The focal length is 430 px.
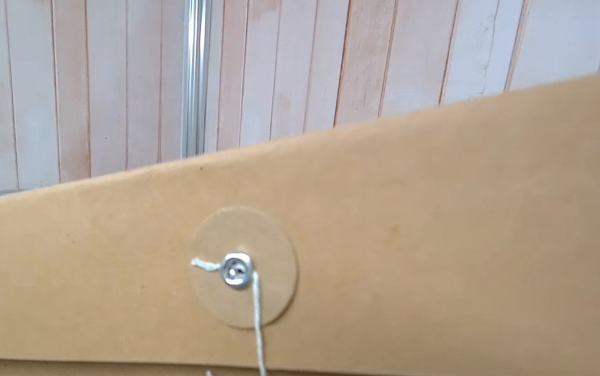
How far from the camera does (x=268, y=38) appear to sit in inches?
30.28

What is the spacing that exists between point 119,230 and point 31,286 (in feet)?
0.116

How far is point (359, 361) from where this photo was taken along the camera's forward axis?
0.261ft

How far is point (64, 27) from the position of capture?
64.8cm

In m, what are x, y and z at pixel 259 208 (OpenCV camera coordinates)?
(-0.008, 0.004, 0.083)

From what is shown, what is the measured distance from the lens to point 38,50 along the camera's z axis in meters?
0.616

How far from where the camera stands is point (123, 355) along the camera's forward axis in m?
0.094

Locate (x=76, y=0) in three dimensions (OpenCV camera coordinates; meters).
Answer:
(-0.359, -0.281, 0.661)

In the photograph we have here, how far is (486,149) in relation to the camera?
75mm

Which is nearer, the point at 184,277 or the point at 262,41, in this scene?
the point at 184,277

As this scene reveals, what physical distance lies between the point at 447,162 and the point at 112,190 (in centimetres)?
6.9

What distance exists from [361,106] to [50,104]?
481mm

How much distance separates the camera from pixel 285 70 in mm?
750

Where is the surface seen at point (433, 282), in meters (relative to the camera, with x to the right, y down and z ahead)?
(0.021, 0.015, 0.076)

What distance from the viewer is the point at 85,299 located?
3.81 inches

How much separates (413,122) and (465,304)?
0.029m

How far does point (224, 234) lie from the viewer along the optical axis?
8.5 cm

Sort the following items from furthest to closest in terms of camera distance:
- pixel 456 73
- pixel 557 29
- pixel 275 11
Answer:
pixel 275 11 → pixel 456 73 → pixel 557 29

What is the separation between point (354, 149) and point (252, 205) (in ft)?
0.068

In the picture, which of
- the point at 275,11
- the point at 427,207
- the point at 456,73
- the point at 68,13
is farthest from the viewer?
the point at 275,11

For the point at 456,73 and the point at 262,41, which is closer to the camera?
the point at 456,73

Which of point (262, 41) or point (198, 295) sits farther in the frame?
point (262, 41)
